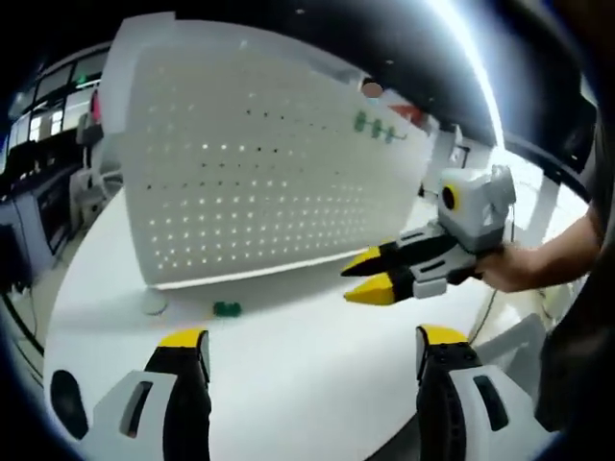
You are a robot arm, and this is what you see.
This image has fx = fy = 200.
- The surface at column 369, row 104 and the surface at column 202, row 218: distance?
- approx. 35.5 cm
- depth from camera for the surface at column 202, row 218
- approx. 26.8 cm
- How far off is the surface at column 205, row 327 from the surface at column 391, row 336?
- approx. 30.2 cm
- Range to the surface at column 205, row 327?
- approx. 24.6 cm
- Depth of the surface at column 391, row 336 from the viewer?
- approx. 30.3 cm
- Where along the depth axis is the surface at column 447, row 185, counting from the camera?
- approx. 15.1 cm
